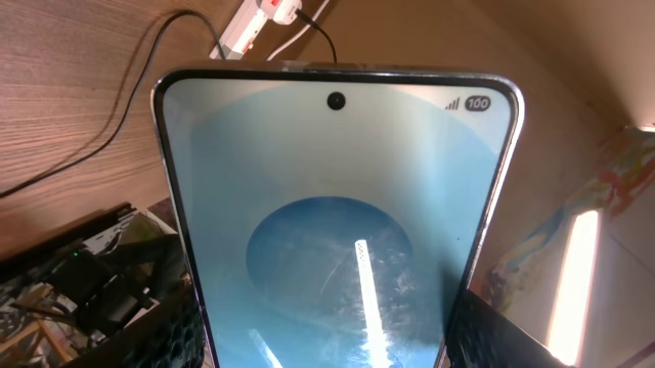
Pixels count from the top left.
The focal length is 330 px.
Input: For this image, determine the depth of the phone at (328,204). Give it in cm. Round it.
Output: 8 centimetres
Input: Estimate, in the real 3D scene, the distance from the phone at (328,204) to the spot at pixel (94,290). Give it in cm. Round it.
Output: 53 centimetres
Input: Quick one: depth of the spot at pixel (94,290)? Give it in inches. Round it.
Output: 18 inches
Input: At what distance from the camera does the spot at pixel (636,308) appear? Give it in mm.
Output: 1759 millimetres
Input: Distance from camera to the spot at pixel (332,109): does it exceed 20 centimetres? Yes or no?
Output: no
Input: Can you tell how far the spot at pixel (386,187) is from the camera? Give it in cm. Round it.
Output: 7 centimetres
